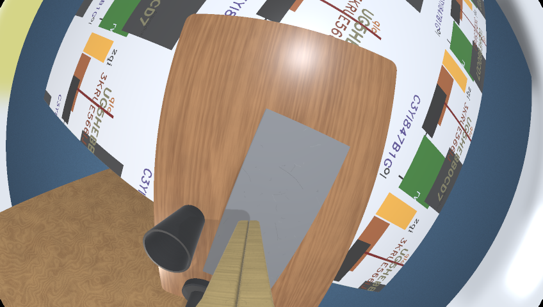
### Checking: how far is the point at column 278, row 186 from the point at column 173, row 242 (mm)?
225 millimeters

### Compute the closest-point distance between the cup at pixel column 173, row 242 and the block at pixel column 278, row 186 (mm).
37 millimeters

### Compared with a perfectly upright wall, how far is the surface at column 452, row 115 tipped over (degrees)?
90°

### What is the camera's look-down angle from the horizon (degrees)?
81°

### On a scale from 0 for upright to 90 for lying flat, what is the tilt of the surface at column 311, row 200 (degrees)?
90°

